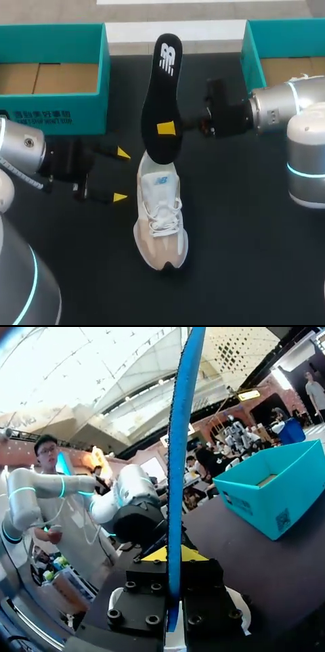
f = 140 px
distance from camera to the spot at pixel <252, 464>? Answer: 1.8 feet.
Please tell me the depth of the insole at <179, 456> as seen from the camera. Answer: 0.2 feet.
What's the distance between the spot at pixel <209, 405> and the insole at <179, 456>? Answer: 27.6 feet.
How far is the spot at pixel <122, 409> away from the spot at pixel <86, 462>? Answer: 9.4 feet.
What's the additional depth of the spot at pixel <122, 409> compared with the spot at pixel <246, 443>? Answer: 6.1 feet.
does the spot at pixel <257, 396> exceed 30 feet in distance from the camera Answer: Nope.
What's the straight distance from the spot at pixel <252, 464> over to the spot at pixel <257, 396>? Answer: 21.1 feet.
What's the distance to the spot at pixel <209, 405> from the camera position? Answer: 21.6 feet.
